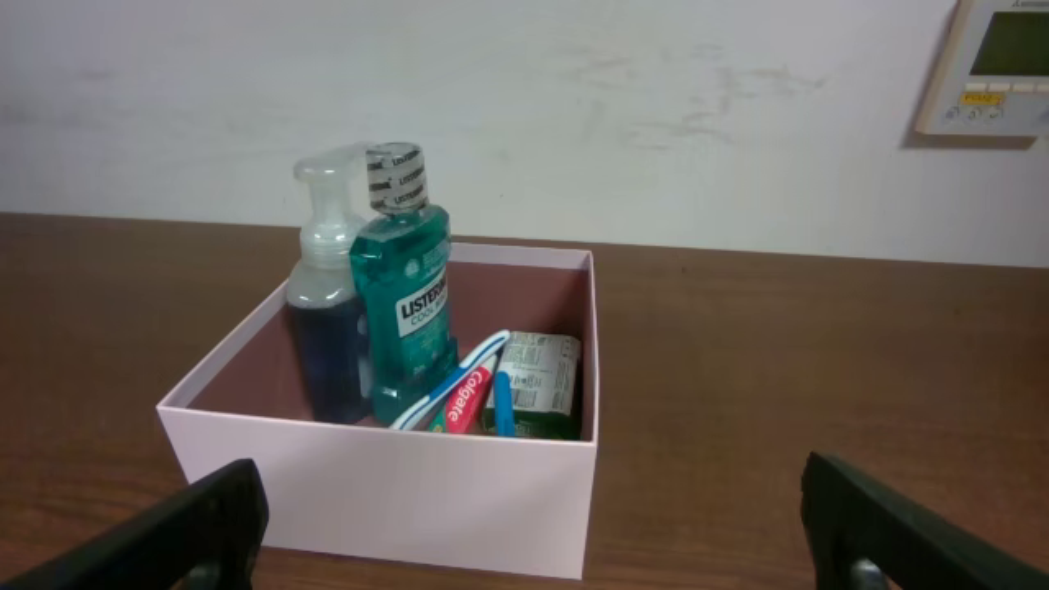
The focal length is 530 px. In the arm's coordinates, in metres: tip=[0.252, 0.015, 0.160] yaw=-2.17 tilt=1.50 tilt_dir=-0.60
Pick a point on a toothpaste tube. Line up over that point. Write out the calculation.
Toothpaste tube: at (456, 417)
Spot straight below the gripper: below the picture
Gap right in the picture ≈ -0.038 m
Gap up in the picture ≈ 0.189 m
Picture right, in the arm's axes = (cos(yaw), sin(yaw)) = (cos(-2.17), sin(-2.17)) = (-0.564, -0.826)
Picture up, in the arm's axes = (-sin(yaw), cos(yaw)) = (0.826, -0.564)
Move = gap right × picture right + gap up × picture up = -0.038 × (-0.564, -0.826) + 0.189 × (0.826, -0.564) = (0.178, -0.075) m
Goal = tip + move = (0.252, 0.015) + (0.178, -0.075) = (0.430, -0.060) m
Length of the move = √(0.178² + (-0.075)²) = 0.193 m
Lined up before moving (within 0.02 m)? 0.193 ≥ 0.02, so no
